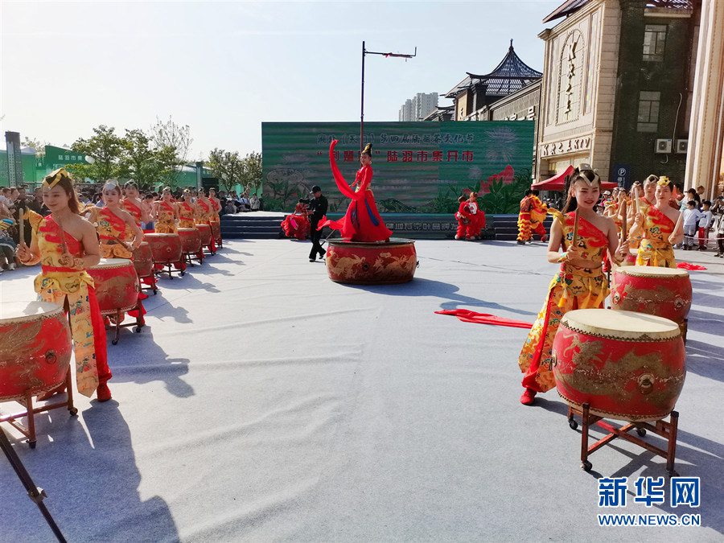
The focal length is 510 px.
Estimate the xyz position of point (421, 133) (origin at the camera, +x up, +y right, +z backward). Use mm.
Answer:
(5777, 2517, -21250)

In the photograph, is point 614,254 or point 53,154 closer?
point 614,254

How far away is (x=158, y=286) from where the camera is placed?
7.92 meters

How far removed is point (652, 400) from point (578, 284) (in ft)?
3.35

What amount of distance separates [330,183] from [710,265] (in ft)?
48.4

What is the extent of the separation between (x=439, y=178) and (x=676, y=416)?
19.7 m

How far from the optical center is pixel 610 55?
21.9 metres

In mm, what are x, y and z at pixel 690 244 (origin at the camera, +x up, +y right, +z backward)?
(719, 8900, -13703)

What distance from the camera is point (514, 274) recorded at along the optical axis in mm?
8914

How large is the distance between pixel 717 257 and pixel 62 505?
13.6 m

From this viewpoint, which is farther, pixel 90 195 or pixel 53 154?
pixel 53 154

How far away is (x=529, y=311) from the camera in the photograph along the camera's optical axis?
6090 millimetres

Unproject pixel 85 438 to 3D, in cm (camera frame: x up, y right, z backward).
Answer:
(-96, -158, -290)

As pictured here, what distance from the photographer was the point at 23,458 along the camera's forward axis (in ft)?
8.78

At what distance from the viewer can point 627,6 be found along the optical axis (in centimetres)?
2148

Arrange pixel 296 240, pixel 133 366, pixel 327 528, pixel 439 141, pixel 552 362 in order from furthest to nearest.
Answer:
pixel 439 141 > pixel 296 240 > pixel 133 366 > pixel 552 362 > pixel 327 528

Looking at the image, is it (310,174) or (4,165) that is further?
(310,174)

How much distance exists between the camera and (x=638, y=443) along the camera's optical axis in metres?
2.63

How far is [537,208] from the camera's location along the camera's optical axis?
14680mm

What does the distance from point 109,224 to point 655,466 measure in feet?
17.4

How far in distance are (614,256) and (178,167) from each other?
106ft

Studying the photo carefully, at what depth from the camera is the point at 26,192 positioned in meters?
12.0

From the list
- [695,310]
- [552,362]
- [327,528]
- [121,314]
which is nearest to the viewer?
[327,528]
